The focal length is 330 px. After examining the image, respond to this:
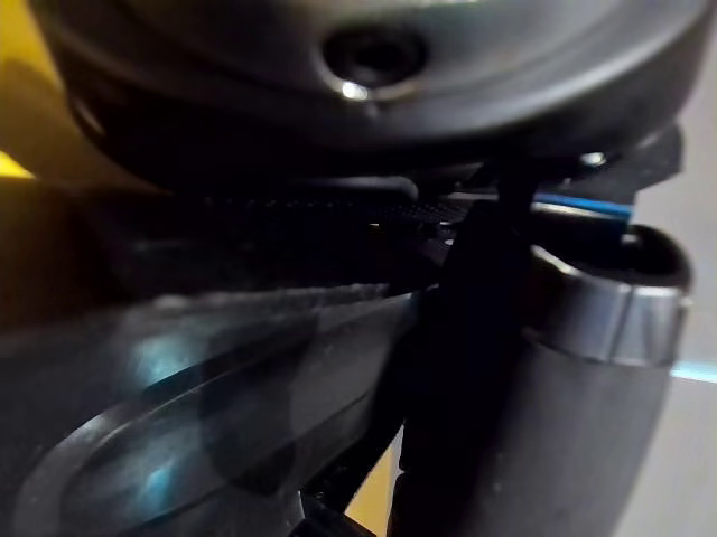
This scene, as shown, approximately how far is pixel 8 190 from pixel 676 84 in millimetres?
92

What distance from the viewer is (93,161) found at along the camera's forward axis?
6.3cm

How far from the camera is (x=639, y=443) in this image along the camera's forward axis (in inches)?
2.01

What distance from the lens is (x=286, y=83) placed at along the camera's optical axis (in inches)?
1.64

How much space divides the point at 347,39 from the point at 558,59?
2.5 centimetres

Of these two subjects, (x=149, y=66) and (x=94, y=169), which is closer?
(x=149, y=66)

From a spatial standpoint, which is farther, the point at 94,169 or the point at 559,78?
the point at 94,169

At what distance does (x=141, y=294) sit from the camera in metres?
0.043

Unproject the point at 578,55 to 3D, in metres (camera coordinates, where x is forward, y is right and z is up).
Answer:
(0.039, 0.024, 0.027)

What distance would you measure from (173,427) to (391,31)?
0.060m

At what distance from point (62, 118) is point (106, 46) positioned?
35 millimetres

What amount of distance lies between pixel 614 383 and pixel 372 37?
0.182 ft

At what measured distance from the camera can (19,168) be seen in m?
0.061

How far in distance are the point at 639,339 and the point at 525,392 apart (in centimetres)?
1.7

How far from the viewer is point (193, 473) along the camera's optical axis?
0.175 feet

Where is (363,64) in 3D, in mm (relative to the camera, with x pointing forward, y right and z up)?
(41, -1, 27)

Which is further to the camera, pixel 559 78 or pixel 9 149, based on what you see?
pixel 9 149

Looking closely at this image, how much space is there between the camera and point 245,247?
0.182 feet

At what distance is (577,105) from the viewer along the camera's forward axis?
44 mm

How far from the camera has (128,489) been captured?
0.156ft

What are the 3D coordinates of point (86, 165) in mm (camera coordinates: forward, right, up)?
(62, -54, 23)
